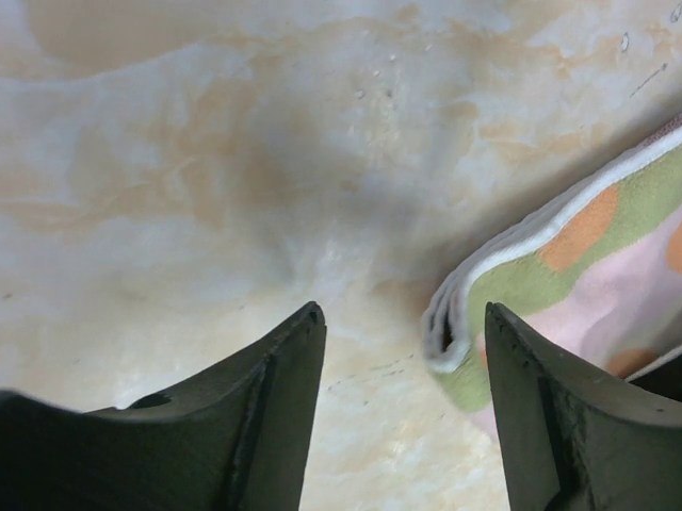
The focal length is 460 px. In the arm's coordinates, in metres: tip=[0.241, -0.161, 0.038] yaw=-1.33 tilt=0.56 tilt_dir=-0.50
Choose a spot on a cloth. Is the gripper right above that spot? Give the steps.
Cloth: at (646, 254)
Spot straight below the gripper: (373, 274)
Offset right in the image ~ 0.130 m
Offset up in the image ~ -0.010 m, ignoring height (the point only appears above the landing spot because of the viewpoint)
Image right, in the arm's axes = (cos(yaw), sin(yaw)) = (cos(-1.33), sin(-1.33)) = (0.238, -0.971)
Image up, in the arm's axes = (-sin(yaw), cos(yaw)) = (0.971, 0.238)
Move = offset right * image right + offset up * image up = 0.130 * (0.238, -0.971) + (-0.010) * (0.971, 0.238) = (0.021, -0.129) m
Goal = tip + move = (0.241, -0.161) + (0.021, -0.129) = (0.262, -0.290) m
Length of the move = sqrt(0.021**2 + (-0.129)**2) = 0.131 m
Lined up (within 0.02 m)? 0.131 >= 0.02, so no
